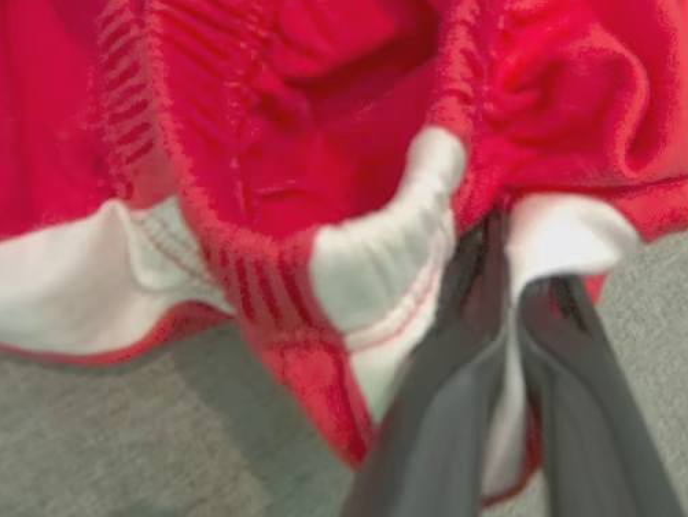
### How far does the spot at pixel (349, 79) lie from the point of view of this shot? Reply in plain English.
Maybe 121 millimetres.

### How far back from the lens is the spot at pixel (91, 497)? Reply in plain English.
About 118 millimetres from the camera.

### In the actual world, the spot at pixel (77, 473) is how far from the spot at pixel (127, 490)? Reply in plain English.
The distance is about 8 millimetres.

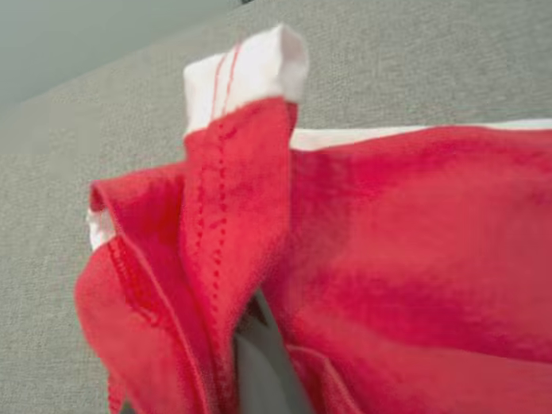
### How far does the spot at pixel (64, 54) lie from the point of view of this shot? Reply in plain English.
Maybe 626 millimetres.

### How far back from the lens is the spot at pixel (407, 79)? Reply in plain English.
About 214 millimetres from the camera.

### In the actual world, the spot at pixel (64, 54) is how far from the spot at pixel (387, 71)? Reply in plain English.
The distance is about 611 millimetres.

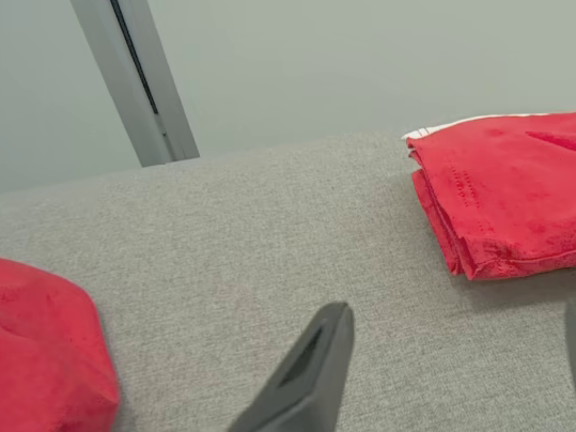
### How far does the spot at pixel (159, 55) lie from the point of view of this shot? Reply in plain English.
Maybe 718 millimetres.

### How far back from the lens is the spot at pixel (0, 107)? Reply in plain English.
About 731 millimetres from the camera.

### In the actual world, the spot at pixel (209, 310) is how far from the spot at pixel (17, 26)? Reply in plain English.
The distance is about 549 millimetres.

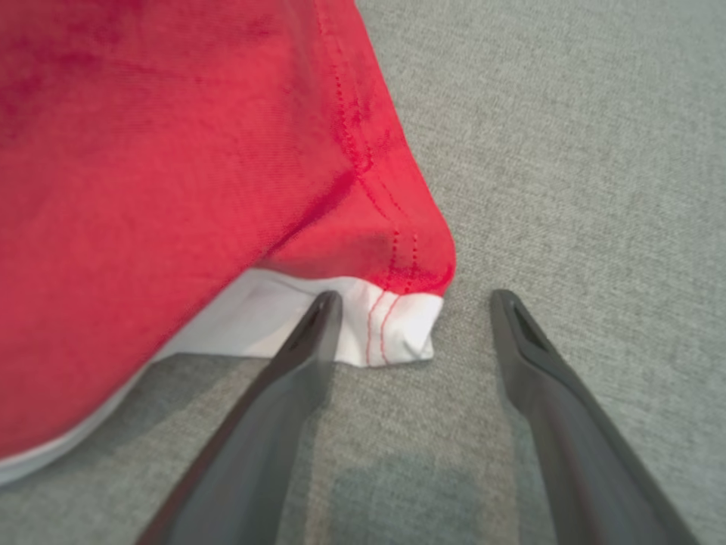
### How far does the spot at pixel (380, 114) lie from the point of view of this shot? Reply in plain English.
Maybe 117 millimetres.

### How far back from the lens is the spot at pixel (665, 393)? Reply in plain English.
About 85 millimetres from the camera.

### In the actual world, the spot at pixel (717, 169) is how far from the spot at pixel (380, 114)? Reply in plain English.
The distance is about 118 millimetres.

